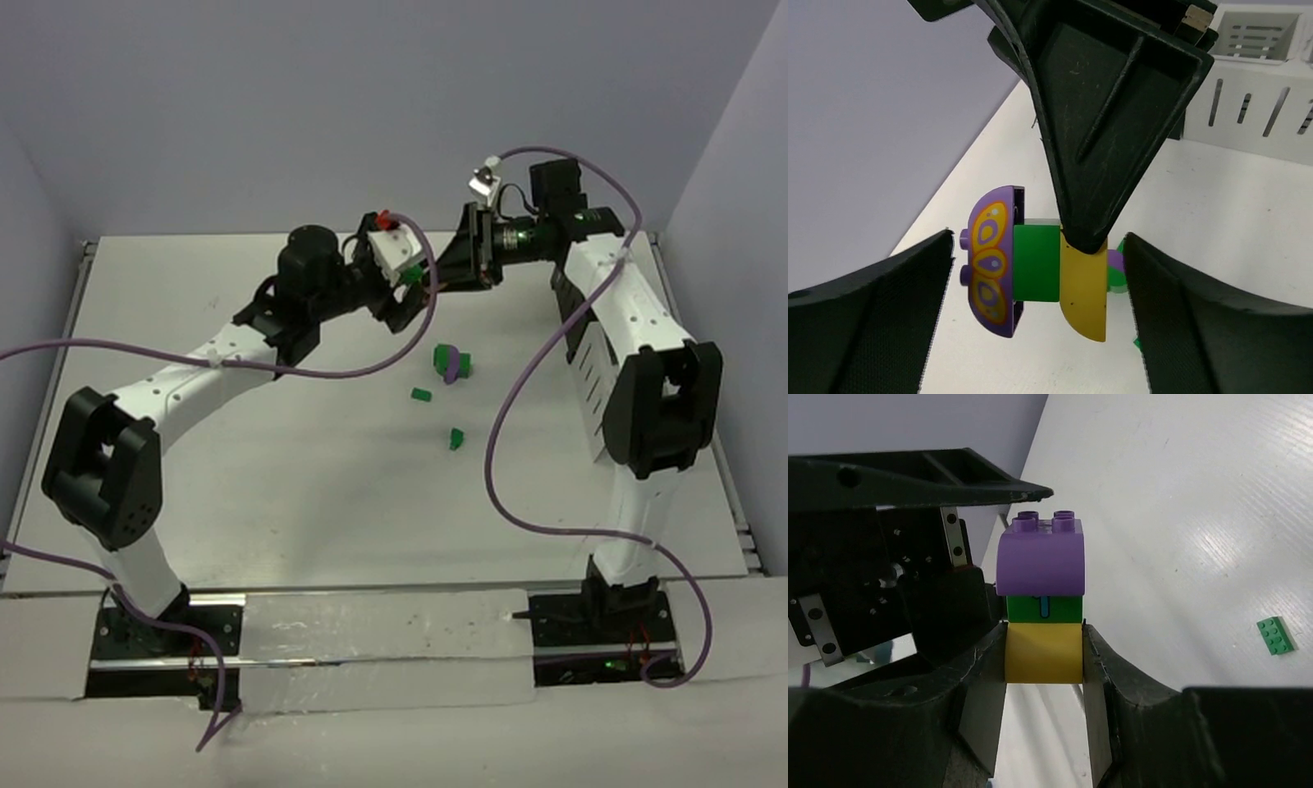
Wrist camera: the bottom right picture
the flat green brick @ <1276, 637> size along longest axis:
3.2 centimetres.
